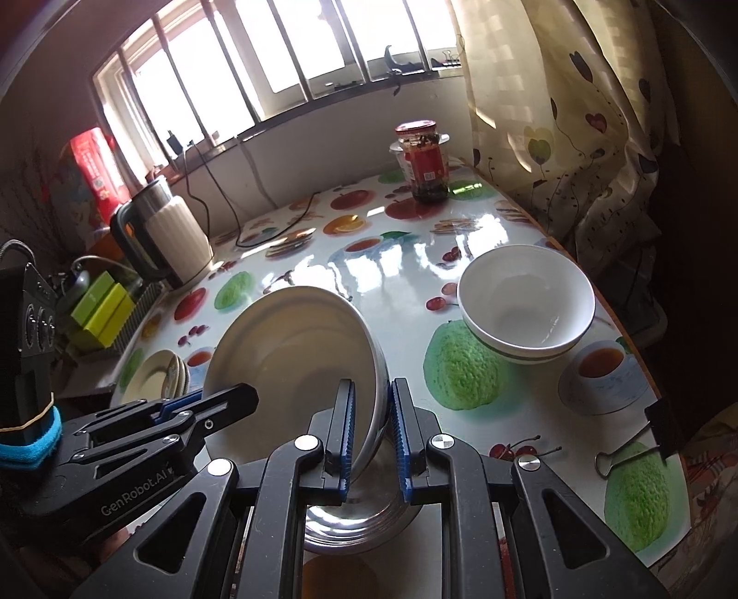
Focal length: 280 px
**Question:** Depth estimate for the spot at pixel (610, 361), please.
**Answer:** The range from the camera to the spot at pixel (610, 361) is 178 millimeters.

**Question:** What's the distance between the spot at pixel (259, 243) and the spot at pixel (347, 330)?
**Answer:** The vector from the spot at pixel (259, 243) to the spot at pixel (347, 330) has a length of 466 millimeters.

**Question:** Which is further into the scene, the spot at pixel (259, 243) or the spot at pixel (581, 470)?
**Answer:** In this photo, of the spot at pixel (259, 243) and the spot at pixel (581, 470), the more distant one is the spot at pixel (259, 243).

